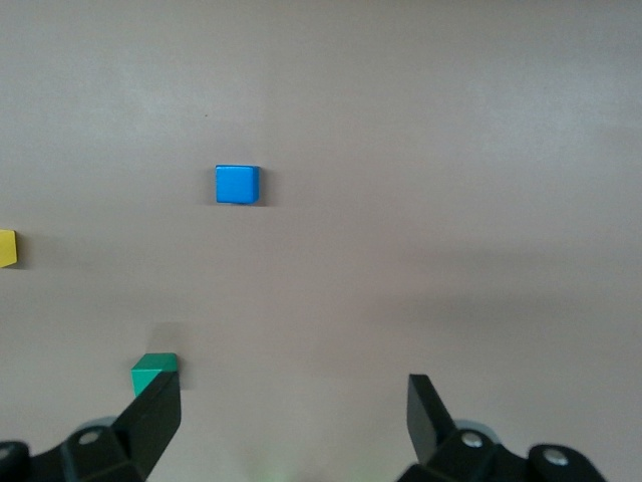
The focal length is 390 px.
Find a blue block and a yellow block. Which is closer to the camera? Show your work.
Blue block: pixel (237, 181), depth ~ 51.3 cm
Yellow block: pixel (7, 236), depth ~ 56.4 cm
Depths: 51.3 < 56.4
Closer to the camera: blue block
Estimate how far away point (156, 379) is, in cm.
14.3
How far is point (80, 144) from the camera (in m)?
0.55
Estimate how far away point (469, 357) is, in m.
0.62
